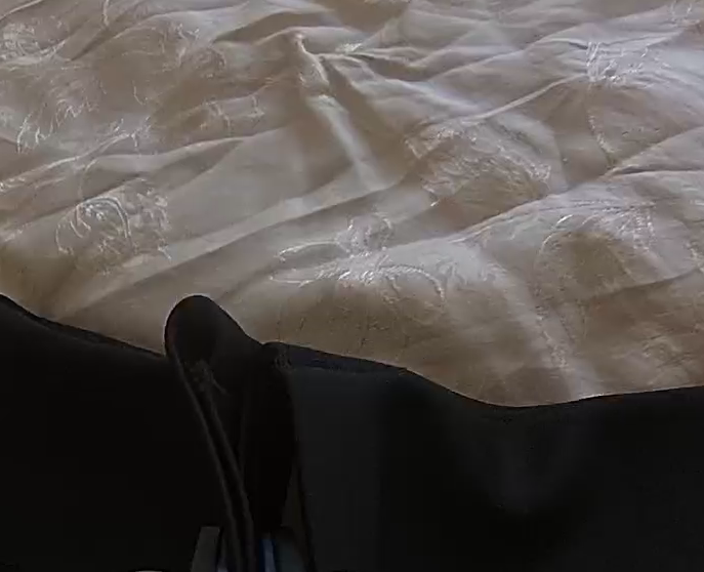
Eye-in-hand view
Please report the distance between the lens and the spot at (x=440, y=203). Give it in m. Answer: 0.314 meters
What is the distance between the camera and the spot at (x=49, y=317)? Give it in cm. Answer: 32.0 centimeters
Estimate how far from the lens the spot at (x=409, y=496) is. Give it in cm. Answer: 18.6 centimeters
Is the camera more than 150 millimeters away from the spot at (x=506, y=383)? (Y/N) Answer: Y
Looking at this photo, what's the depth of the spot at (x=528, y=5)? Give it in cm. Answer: 37.5 centimeters
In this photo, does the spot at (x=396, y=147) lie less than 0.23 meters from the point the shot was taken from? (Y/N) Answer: N
